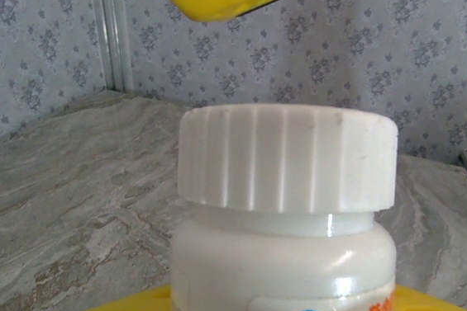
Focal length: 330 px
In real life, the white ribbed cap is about 3.8 cm long.
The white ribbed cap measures 1.5 cm across.
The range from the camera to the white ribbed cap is 4.6 cm.
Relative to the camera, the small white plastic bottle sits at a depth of 4.7 cm.
